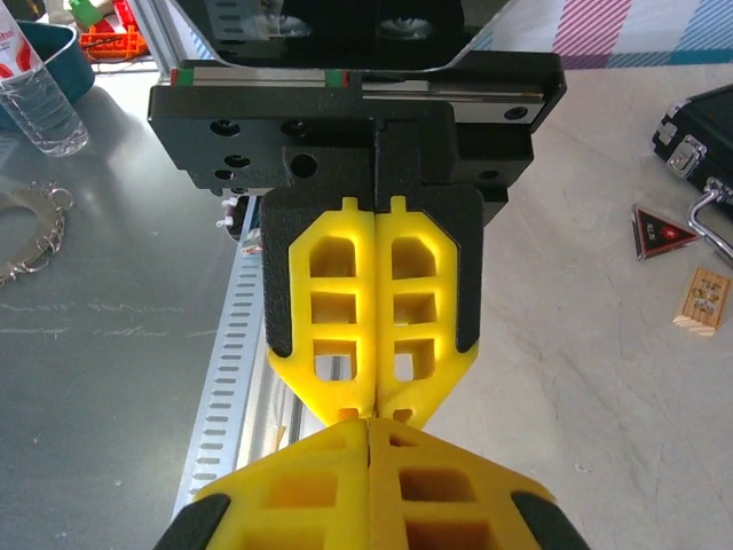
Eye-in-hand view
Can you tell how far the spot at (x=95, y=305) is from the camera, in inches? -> Approximately 17.3 in
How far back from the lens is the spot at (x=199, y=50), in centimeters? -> Approximately 66.4 cm
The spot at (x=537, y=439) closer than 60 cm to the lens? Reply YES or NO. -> YES
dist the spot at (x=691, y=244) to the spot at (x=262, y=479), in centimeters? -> Approximately 50.2 cm
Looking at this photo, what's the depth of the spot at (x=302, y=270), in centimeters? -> Approximately 10.1 cm
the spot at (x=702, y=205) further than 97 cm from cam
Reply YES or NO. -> NO
